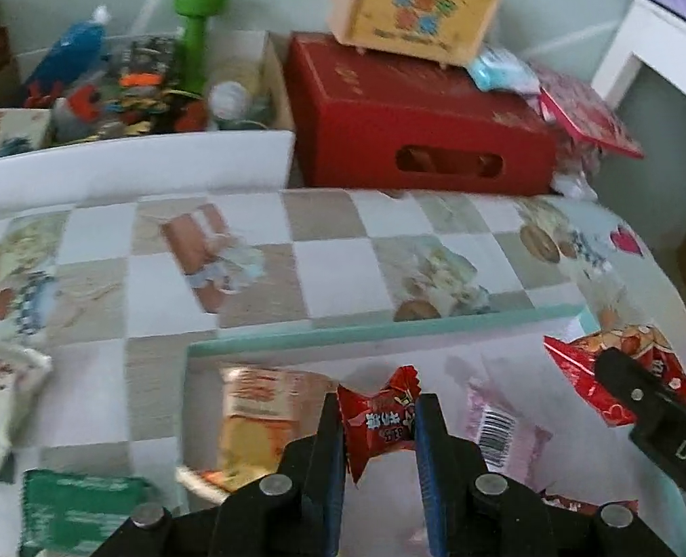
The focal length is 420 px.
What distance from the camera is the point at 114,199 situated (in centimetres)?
30.6

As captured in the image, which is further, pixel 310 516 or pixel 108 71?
pixel 108 71

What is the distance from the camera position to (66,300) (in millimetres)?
234

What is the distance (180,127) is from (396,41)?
29.2 centimetres

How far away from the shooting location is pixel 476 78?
0.512 m

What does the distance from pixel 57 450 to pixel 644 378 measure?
0.289m

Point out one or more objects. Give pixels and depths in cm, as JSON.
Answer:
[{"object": "checked tablecloth", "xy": [311, 241], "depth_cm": 30.7}]

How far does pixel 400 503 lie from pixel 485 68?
0.532 m

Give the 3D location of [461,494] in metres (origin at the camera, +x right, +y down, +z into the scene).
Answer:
(0.023, 0.043, 0.073)

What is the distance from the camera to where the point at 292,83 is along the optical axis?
475 millimetres

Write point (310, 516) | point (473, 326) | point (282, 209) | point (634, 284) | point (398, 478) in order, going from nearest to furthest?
point (310, 516), point (398, 478), point (473, 326), point (282, 209), point (634, 284)

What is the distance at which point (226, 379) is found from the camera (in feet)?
0.639

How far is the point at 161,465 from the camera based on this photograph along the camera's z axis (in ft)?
0.620

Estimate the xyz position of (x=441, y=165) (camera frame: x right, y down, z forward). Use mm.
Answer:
(110, -130, 454)

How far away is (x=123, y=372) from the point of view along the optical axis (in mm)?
216

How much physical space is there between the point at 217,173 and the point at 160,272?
117 mm

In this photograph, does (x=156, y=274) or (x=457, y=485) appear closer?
(x=457, y=485)

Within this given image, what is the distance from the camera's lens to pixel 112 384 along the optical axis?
21.0 centimetres
